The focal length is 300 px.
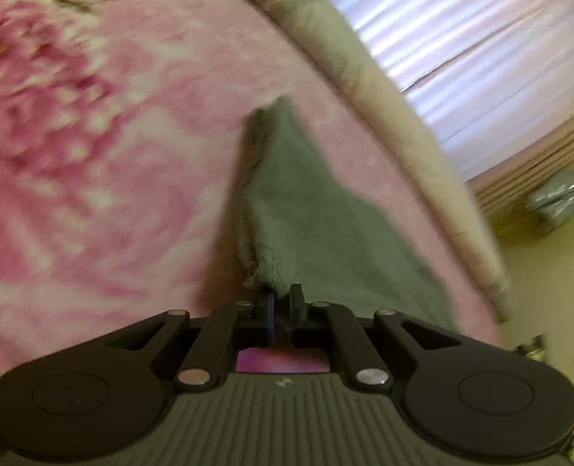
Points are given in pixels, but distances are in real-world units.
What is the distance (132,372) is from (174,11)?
39.1 cm

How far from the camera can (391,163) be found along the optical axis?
68.6 cm

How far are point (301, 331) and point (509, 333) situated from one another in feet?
7.103

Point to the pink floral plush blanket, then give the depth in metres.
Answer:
[85,159], 0.134 metres

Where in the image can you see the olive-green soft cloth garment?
(313, 221)

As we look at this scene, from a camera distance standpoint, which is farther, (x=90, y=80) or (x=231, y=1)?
(x=231, y=1)

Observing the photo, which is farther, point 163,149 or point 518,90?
point 518,90

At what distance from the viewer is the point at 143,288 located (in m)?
0.133

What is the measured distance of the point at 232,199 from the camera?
21.0 centimetres

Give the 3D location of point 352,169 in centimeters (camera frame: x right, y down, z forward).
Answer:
(10.3, -9.8, 46.0)

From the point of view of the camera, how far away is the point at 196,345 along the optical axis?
2.79 inches

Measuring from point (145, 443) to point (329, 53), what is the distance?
70.0 centimetres

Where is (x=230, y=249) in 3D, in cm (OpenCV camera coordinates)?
(-3.6, 1.0, 18.8)

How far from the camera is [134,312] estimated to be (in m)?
0.124

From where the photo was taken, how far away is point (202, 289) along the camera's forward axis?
0.159m

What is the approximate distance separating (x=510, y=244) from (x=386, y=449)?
2489 mm

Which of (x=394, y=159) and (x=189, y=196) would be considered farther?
(x=394, y=159)

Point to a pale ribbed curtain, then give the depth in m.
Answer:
[472, 37], 1.166 m

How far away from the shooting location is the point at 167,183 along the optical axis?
0.568ft

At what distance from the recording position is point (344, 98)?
2.097 feet
